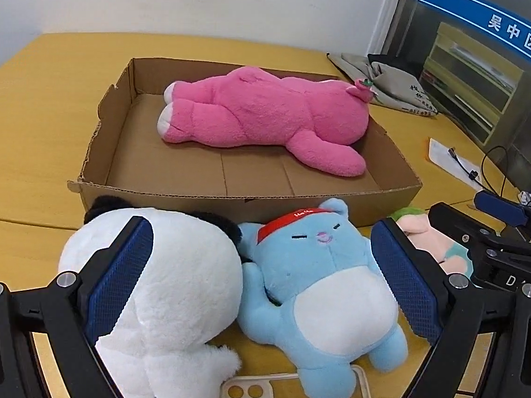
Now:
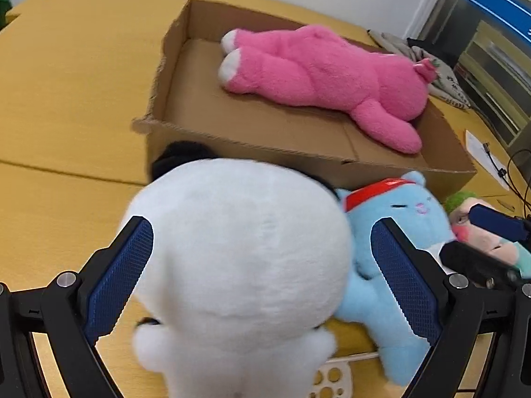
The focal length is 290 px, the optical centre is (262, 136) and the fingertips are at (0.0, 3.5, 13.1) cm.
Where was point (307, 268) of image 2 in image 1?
[171, 292]
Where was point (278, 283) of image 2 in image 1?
[147, 303]
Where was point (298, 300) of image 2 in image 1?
[165, 318]
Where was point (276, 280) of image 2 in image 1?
[146, 300]
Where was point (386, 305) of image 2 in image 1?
[289, 327]
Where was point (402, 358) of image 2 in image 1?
[317, 379]
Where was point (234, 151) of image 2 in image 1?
[142, 201]
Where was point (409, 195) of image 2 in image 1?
[317, 224]
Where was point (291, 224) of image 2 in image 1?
[158, 258]
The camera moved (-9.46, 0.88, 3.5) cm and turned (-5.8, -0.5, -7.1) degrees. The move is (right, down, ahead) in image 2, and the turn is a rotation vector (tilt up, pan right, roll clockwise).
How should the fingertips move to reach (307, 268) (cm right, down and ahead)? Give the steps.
Same point in image 1: (171, 292)
Lens distortion: too large to triangulate
Depth ≈ 14.3 cm
Right of the camera ≈ 2.4 cm
Down from the camera ≈ 7.0 cm
Offset = (right, down, depth) - fingertips = (2.4, 7.0, 14.3) - (0.0, 3.5, 13.1) = (2.4, 3.5, 1.2) cm
If I closed now, would that point be between the fingertips? no
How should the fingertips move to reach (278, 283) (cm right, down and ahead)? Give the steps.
Same point in image 1: (147, 303)
Lens distortion: too large to triangulate
Depth ≈ 13.3 cm
Right of the camera ≈ 0.8 cm
Down from the camera ≈ 7.4 cm
Offset = (right, down, depth) - fingertips = (0.8, 7.4, 13.3) - (0.0, 3.5, 13.1) = (0.8, 3.9, 0.2) cm
If I closed now, would that point be between the fingertips? no
